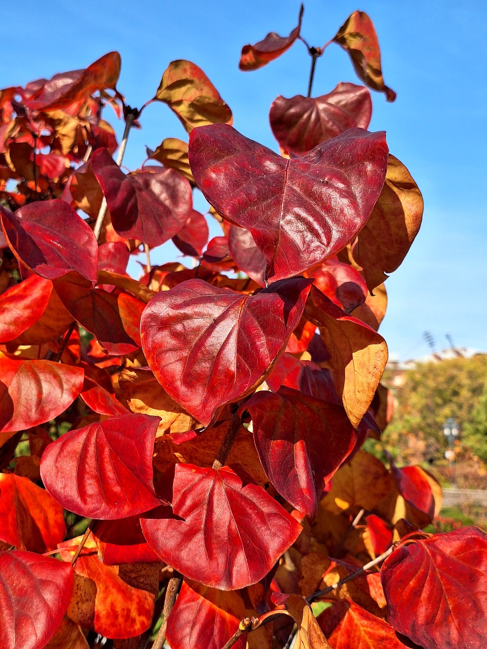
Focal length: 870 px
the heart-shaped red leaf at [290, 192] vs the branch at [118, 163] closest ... The heart-shaped red leaf.
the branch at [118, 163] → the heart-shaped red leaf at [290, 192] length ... 0.220 m.
